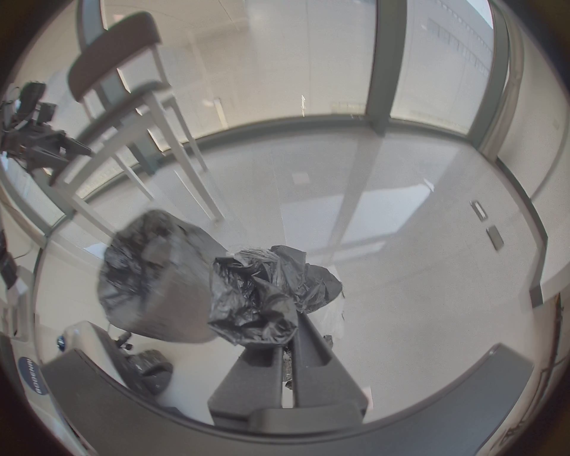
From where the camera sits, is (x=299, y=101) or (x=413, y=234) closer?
(x=413, y=234)

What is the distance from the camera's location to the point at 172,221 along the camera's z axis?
0.770ft

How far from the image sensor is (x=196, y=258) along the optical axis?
0.790ft

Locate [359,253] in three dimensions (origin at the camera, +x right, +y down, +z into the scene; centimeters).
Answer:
(21.8, 7.6, 41.8)

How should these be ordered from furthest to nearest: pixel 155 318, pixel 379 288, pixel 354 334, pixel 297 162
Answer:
pixel 297 162
pixel 379 288
pixel 354 334
pixel 155 318

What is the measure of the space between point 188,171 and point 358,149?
77.8 cm

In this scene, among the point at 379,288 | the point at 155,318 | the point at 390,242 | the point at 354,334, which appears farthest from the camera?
the point at 390,242

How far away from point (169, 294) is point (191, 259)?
69mm

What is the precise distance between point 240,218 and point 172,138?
323 millimetres

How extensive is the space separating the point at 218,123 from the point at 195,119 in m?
0.144

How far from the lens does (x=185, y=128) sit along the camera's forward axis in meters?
0.518

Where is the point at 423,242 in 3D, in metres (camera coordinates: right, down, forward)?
(0.465, 0.050, 0.407)

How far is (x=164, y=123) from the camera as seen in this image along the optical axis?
0.237 meters

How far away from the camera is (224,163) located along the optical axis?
0.733m

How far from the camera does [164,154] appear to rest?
793mm

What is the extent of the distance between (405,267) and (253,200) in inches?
21.89

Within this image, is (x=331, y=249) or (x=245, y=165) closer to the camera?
(x=331, y=249)

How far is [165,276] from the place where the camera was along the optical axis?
0.179 metres

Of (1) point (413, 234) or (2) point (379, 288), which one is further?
(1) point (413, 234)

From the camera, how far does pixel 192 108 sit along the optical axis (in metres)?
0.666

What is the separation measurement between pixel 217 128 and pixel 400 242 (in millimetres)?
1097

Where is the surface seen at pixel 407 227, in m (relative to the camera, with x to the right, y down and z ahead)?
(0.421, 0.000, 0.443)

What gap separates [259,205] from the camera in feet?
1.802
